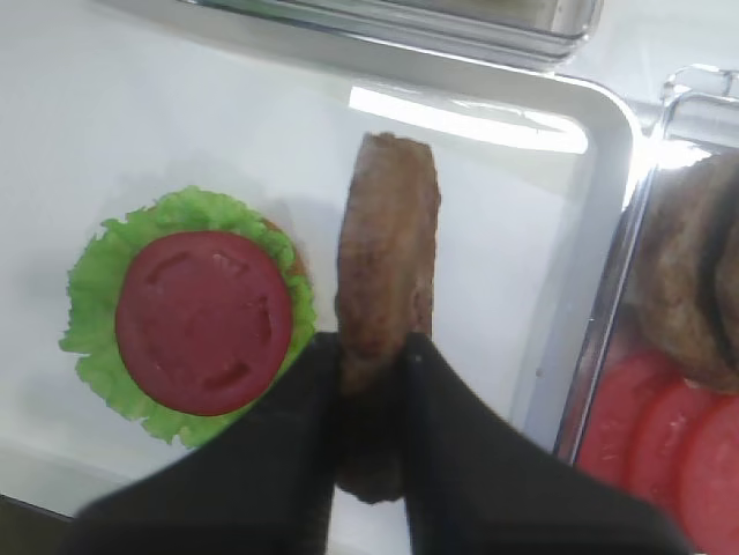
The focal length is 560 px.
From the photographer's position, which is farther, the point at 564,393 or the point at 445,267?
the point at 445,267

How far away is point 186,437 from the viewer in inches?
10.50

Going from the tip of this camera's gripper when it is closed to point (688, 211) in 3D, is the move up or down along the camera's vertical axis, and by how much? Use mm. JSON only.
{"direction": "up", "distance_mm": 43}

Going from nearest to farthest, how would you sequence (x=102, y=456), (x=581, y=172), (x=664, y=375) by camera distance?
(x=664, y=375), (x=581, y=172), (x=102, y=456)

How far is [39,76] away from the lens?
0.285 m

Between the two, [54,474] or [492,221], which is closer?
[492,221]

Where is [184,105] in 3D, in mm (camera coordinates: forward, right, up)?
(278, -93, 76)

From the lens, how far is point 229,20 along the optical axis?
259 millimetres

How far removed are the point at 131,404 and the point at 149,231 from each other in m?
0.082

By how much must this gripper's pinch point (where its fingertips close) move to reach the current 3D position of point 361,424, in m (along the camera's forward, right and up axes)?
(-0.010, -0.002, -0.008)

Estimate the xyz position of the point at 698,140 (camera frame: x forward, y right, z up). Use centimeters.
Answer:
(25.2, 14.4, 5.3)

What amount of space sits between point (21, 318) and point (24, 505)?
0.098 m

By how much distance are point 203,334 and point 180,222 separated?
52 mm

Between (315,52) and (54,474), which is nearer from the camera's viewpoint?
(315,52)

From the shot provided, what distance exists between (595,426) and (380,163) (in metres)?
0.180

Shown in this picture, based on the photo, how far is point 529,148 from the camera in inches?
10.27

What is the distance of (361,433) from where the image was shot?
113 millimetres

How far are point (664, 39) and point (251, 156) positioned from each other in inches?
7.71

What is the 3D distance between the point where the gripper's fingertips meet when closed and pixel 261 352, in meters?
0.140

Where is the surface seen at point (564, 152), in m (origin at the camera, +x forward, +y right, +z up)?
(0.259, 0.087, 0.049)

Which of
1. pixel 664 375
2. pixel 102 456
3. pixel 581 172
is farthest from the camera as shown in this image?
pixel 102 456

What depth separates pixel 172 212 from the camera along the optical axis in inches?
10.12

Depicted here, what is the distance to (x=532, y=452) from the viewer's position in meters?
0.072

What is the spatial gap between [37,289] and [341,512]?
193 mm

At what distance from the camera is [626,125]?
23.8 cm

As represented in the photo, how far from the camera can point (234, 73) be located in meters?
0.274

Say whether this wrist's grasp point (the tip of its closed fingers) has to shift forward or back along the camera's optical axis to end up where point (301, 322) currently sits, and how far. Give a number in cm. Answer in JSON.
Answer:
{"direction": "forward", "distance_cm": 13.6}
